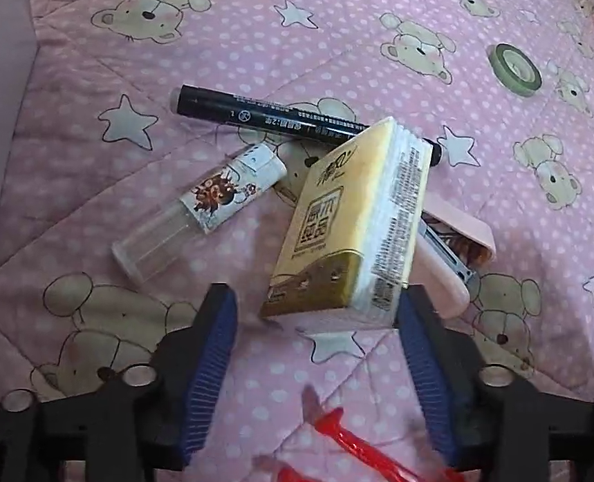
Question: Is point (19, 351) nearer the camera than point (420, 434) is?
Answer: yes

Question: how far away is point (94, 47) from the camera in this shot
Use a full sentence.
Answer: The depth of point (94, 47) is 18.2cm.

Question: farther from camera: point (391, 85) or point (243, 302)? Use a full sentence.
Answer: Between point (391, 85) and point (243, 302), the more distant from the lens is point (391, 85).

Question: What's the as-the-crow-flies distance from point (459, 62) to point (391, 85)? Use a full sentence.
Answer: The 3D distance between point (459, 62) and point (391, 85) comes to 7.5cm.

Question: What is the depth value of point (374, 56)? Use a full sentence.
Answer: The range from the camera to point (374, 56) is 23.9cm.

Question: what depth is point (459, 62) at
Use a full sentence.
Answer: The distance from the camera to point (459, 62) is 26.3cm.

